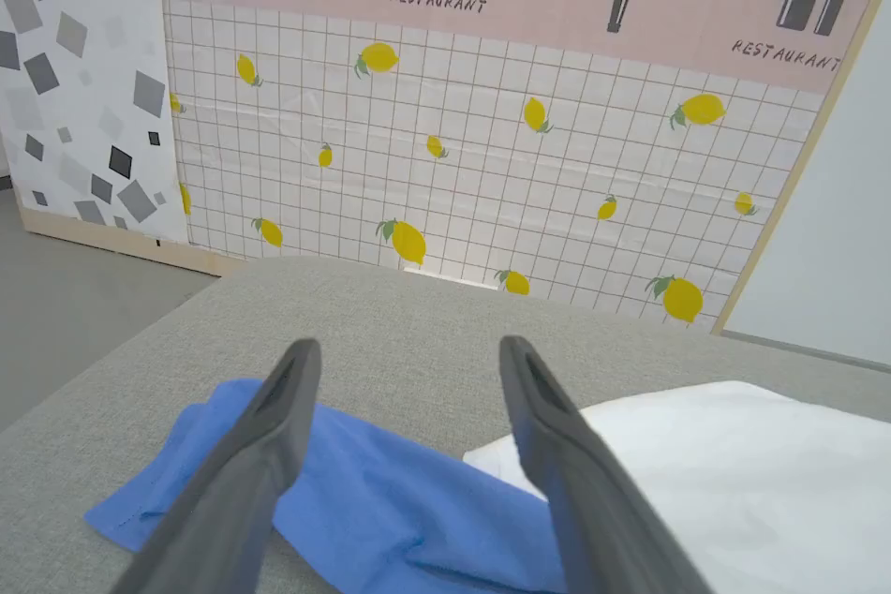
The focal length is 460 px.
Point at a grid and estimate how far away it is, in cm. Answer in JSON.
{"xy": [498, 202], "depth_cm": 94.3}
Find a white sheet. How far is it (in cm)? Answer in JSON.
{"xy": [824, 504], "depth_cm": 22.7}
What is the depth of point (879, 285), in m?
0.99
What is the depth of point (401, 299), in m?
0.45
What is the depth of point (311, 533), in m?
0.21
